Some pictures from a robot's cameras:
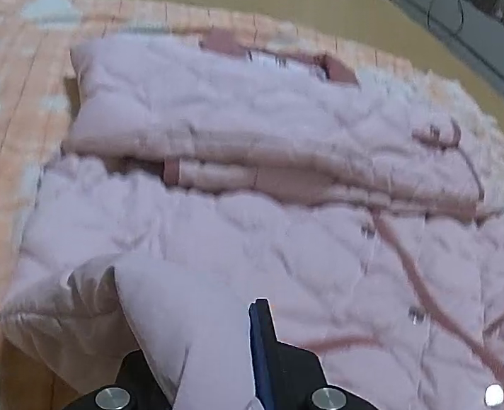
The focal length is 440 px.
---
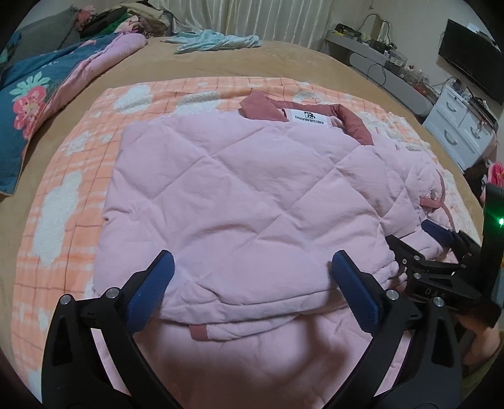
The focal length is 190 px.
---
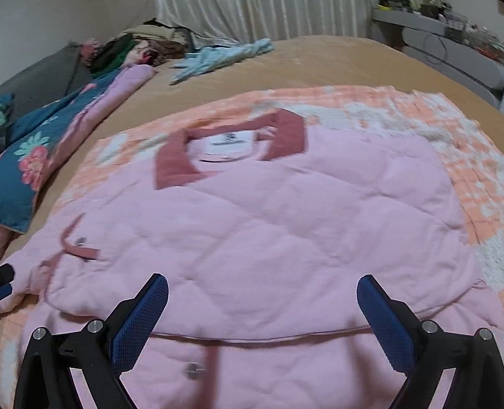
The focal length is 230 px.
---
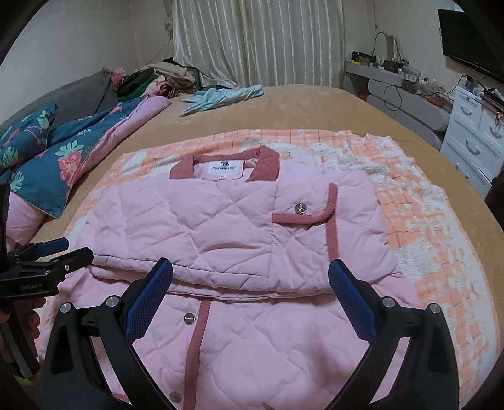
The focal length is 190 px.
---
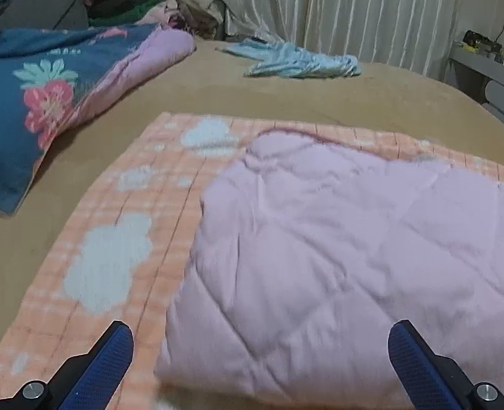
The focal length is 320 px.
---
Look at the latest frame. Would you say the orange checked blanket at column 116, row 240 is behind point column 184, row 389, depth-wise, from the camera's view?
Yes
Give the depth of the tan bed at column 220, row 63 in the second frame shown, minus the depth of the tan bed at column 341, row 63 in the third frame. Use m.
-0.133m
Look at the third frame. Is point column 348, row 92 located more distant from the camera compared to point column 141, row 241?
Yes
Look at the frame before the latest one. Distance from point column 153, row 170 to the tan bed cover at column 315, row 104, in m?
0.782m
